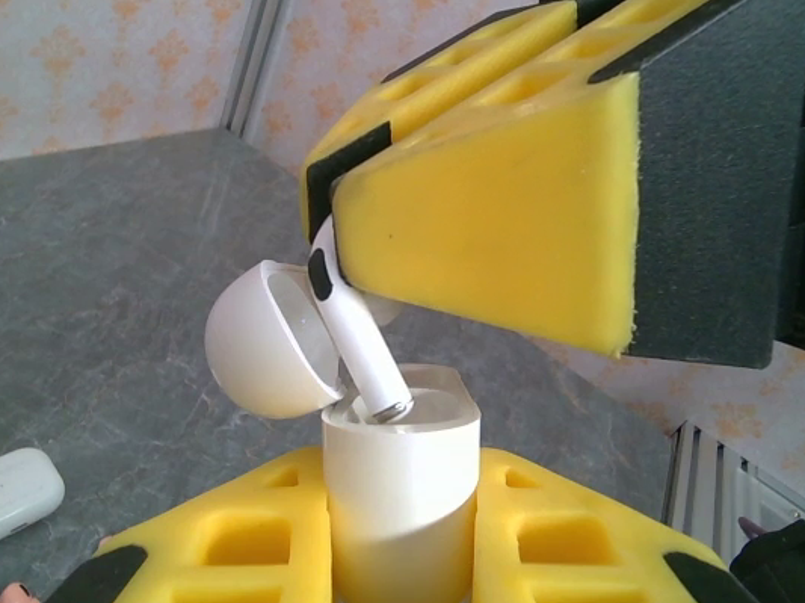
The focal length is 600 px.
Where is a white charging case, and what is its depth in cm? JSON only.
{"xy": [399, 505], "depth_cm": 7.0}
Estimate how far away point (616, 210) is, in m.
0.068
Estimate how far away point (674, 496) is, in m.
0.580
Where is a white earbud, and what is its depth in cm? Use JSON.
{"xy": [357, 339], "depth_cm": 7.9}
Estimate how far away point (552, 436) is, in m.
0.582
